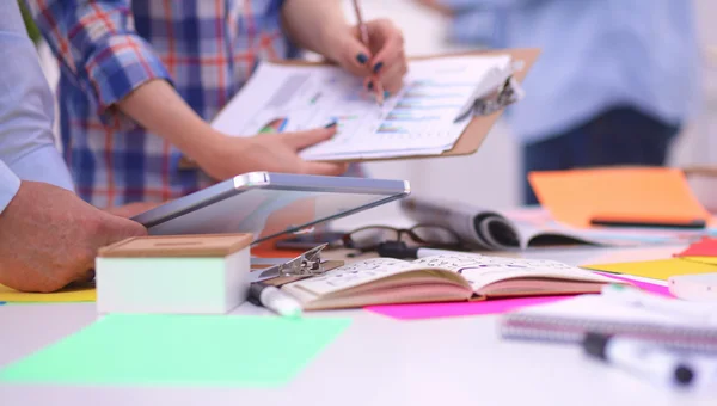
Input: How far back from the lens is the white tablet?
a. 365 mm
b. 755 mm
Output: b
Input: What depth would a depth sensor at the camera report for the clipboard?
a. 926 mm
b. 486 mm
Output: a
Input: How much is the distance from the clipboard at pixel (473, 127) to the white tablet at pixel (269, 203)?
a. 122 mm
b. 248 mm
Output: b
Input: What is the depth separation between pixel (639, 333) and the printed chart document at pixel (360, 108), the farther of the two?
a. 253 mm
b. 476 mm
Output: b
